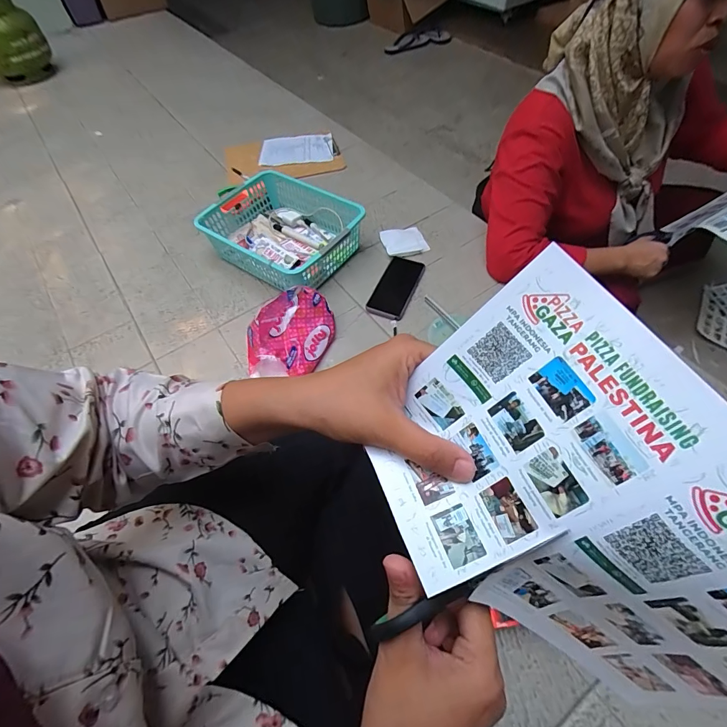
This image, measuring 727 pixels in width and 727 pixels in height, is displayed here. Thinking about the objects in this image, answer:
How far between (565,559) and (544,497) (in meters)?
0.028

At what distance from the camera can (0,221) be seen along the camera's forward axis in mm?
854

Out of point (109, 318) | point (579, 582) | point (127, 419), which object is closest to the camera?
point (579, 582)

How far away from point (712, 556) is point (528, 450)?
7.0cm

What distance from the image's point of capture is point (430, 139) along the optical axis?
148.0 cm

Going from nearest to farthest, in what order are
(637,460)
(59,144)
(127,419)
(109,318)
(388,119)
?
(637,460) < (127,419) < (109,318) < (59,144) < (388,119)

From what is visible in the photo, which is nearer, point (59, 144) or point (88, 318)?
point (88, 318)

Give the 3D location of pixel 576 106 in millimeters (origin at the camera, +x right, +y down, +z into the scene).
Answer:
(388, -470, 697)

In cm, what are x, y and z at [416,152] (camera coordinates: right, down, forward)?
(20.0, -79.4, 143.8)

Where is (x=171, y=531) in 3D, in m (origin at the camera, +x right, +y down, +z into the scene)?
(-0.195, 0.170, 0.387)

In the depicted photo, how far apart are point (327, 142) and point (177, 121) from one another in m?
0.463

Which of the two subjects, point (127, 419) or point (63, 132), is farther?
point (63, 132)

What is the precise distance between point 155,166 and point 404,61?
1228 millimetres

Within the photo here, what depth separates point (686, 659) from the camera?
16.3cm

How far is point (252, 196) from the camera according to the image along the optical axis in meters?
0.878

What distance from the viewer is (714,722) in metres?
0.430

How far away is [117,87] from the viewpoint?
113.3 centimetres

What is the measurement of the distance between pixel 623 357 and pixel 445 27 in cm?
215.4

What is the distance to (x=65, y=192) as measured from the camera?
37.34 inches

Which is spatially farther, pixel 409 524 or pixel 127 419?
pixel 127 419

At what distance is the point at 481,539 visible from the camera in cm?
18.8

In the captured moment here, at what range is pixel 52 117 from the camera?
1.025 meters

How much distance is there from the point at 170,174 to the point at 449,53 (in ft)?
4.206
